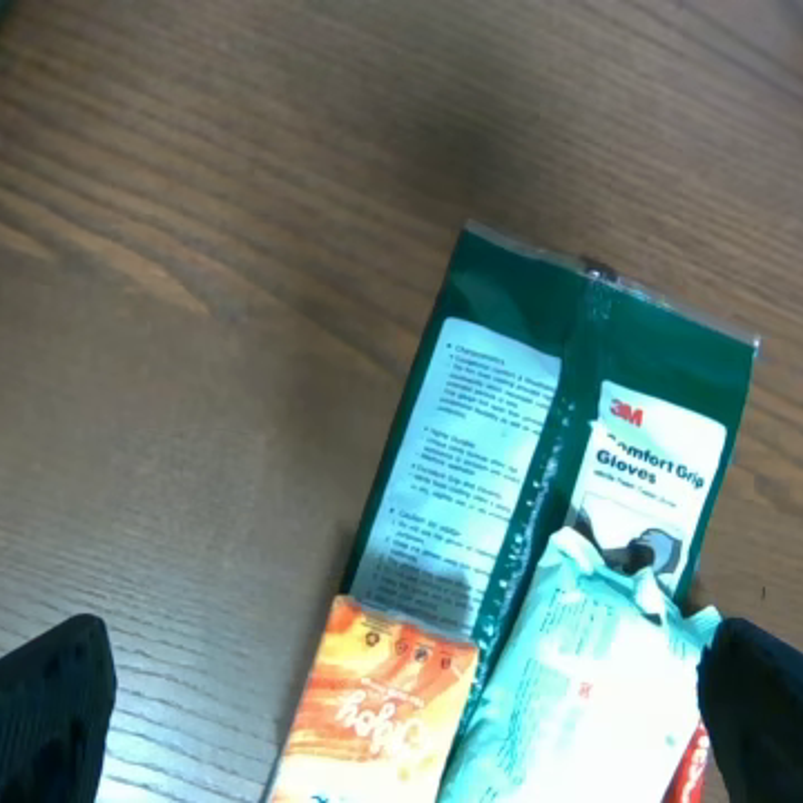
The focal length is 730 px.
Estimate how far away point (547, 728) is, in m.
0.243
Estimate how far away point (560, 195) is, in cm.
31.2
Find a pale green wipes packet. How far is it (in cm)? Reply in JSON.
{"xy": [587, 710], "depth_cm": 24.5}
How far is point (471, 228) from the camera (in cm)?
30.2
